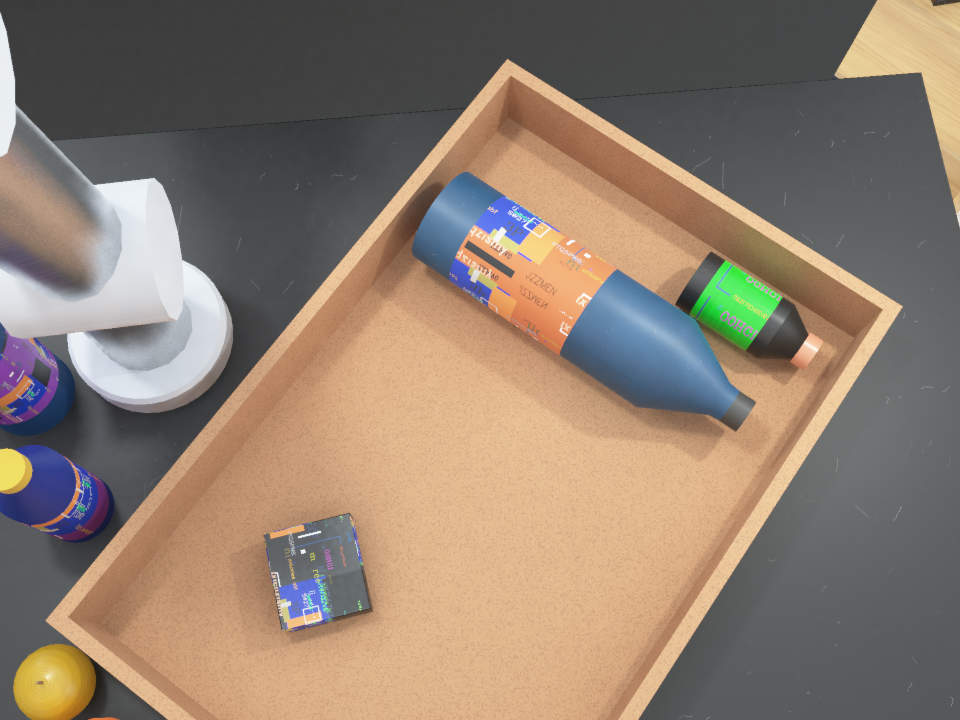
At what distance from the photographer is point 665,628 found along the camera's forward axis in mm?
889

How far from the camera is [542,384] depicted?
953 mm

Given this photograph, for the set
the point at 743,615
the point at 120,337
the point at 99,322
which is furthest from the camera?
the point at 743,615

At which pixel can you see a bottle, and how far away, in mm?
(747, 313), 917 mm

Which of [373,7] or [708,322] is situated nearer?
[708,322]

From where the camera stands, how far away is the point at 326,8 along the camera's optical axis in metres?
1.09

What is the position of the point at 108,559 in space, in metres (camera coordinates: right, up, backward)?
(-0.284, -0.152, -0.833)

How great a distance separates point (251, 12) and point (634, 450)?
1.891ft

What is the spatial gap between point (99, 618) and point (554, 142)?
1.883 feet

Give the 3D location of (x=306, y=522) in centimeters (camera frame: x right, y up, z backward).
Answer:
(-14.5, -13.6, -91.5)

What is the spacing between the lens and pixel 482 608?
35.20 inches

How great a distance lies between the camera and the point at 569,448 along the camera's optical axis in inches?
36.84

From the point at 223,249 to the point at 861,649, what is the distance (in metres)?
0.65

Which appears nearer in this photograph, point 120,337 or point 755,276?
point 120,337

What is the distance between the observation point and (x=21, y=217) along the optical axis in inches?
23.66

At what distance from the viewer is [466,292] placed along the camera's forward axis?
0.94 meters

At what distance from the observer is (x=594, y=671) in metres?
0.88

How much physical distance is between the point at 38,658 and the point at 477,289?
45.0cm
